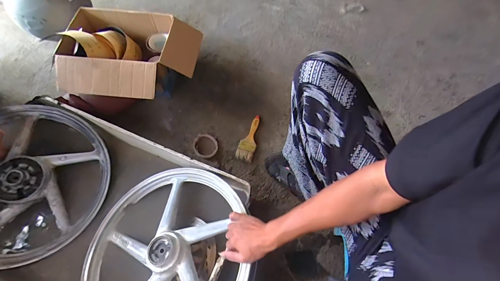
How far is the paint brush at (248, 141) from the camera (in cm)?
86.7
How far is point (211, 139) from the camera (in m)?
0.839
